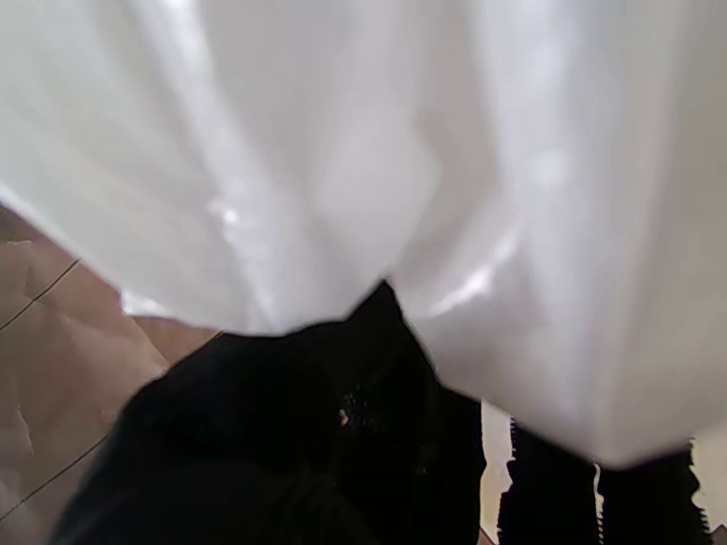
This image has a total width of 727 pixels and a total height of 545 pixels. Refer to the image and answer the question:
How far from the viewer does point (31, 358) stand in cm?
65.5

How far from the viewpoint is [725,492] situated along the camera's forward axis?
1.472ft

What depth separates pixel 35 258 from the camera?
0.709m

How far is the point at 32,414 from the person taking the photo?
62.6cm

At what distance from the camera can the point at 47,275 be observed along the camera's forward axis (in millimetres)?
694

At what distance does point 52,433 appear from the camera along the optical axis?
61.0 cm

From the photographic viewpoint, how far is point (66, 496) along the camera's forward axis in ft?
1.888
